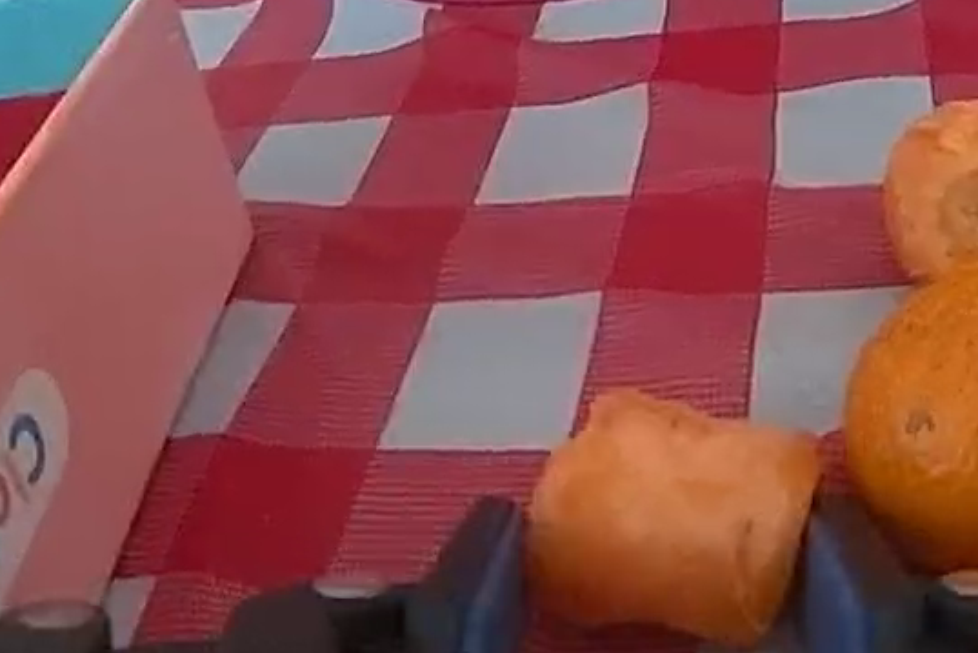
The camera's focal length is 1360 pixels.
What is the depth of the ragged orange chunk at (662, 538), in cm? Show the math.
True size ≈ 2.3 cm
Opposite edges: (641, 625), (695, 411)
Size in the image = √((695 − 641)² + (625 − 411)²) = 221 px
Distance = focal length × true size / size in the image = 1360 × 2.3 / 221 = 14.2 cm
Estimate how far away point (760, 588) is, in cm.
13.2
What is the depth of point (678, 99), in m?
0.268
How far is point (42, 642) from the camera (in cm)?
8.3
